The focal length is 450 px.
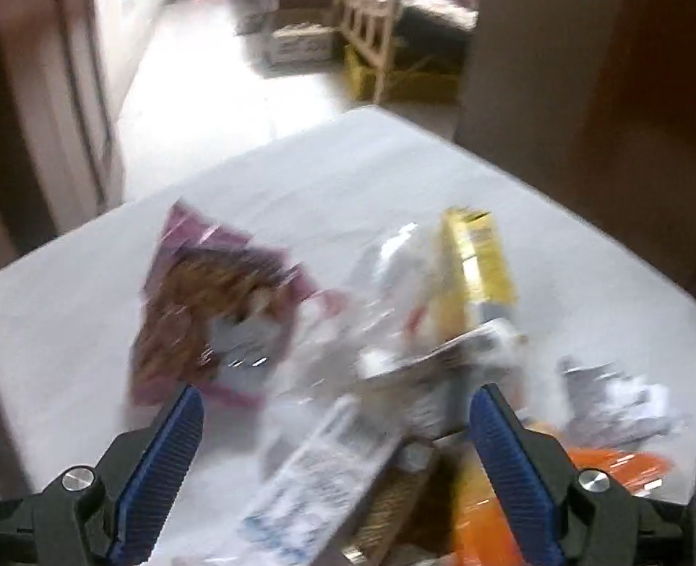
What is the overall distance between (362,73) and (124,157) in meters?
0.912

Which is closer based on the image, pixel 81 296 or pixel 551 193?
pixel 81 296

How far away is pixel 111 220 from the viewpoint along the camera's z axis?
0.380m

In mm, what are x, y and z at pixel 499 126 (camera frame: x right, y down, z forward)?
(356, -366, 954)

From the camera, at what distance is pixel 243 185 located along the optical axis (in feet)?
1.423

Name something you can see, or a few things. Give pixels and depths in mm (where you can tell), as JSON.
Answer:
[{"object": "purple-brown snack bag", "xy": [215, 313], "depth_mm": 242}, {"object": "orange wrapper", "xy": [489, 537]}, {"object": "white printed pack", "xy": [316, 508], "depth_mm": 181}, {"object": "yellow carton", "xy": [478, 259], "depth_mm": 297}, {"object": "white-covered table", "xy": [337, 183], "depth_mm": 448}]

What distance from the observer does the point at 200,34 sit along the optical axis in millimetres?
2233

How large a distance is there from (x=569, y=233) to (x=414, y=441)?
1.063 feet

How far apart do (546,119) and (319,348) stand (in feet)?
2.481

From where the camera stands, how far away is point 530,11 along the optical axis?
0.729 meters

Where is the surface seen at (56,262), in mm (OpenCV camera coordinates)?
(-262, -18, 337)

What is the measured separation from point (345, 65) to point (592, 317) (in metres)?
1.838

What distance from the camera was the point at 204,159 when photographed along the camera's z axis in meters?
1.264

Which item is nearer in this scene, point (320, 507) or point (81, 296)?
point (320, 507)

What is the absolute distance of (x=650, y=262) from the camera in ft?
1.590

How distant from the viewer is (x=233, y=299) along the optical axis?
0.248 metres

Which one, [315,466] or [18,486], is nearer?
[315,466]

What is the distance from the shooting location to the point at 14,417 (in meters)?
0.236
